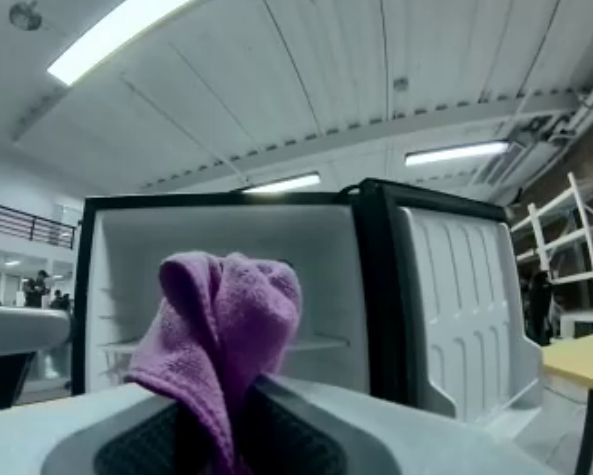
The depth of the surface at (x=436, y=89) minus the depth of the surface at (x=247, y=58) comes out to 57 cm.
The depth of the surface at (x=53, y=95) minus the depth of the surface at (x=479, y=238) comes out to 113 cm.
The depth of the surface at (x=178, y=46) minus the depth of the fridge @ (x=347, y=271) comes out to 118 cm.
